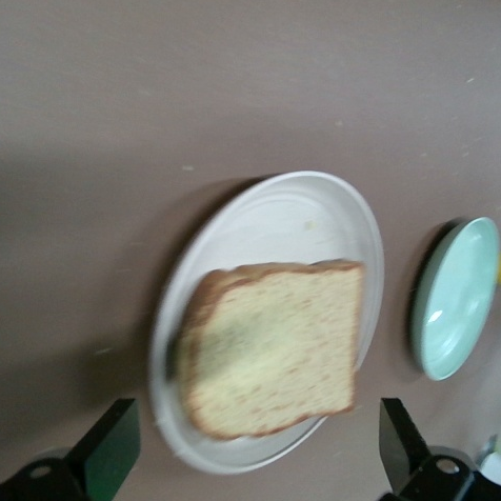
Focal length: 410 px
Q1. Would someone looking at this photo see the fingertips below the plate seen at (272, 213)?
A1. Yes.

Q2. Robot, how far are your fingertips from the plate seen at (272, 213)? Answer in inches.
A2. Estimated at 5.1 inches.

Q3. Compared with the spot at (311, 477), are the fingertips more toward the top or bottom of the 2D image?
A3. The fingertips are closer to the top edge than the spot at (311, 477).

